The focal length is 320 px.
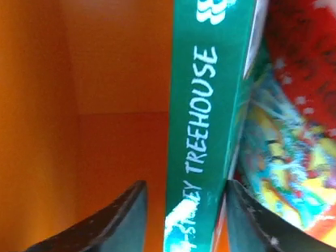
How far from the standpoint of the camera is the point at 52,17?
23.0 centimetres

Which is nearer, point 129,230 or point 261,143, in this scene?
point 129,230

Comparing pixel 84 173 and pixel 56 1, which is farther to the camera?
pixel 84 173

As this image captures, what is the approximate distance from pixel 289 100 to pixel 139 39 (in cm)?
16.0

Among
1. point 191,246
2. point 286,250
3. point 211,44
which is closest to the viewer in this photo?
point 286,250

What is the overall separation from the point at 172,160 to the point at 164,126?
215mm

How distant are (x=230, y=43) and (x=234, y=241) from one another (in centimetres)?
6.7

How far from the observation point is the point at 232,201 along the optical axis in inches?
4.65

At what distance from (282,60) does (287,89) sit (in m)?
0.016

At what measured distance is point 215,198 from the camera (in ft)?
0.406

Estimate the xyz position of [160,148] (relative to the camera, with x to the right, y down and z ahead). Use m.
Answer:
(-0.007, 0.023, 0.313)

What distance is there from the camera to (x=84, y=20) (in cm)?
25.9

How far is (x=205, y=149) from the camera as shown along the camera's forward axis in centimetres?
11.3

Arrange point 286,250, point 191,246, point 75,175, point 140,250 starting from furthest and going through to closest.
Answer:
point 75,175
point 191,246
point 140,250
point 286,250

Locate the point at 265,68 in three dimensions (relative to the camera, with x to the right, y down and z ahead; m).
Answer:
(0.056, -0.033, 0.179)

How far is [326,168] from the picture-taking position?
13.3 centimetres

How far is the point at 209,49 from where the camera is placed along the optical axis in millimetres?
96

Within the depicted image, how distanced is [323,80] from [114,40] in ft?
0.622

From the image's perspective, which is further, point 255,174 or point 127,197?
point 255,174

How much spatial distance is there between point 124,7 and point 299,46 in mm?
156

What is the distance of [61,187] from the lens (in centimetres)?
22.4

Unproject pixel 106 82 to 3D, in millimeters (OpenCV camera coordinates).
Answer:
(-57, -41, 306)

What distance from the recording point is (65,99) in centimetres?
26.6
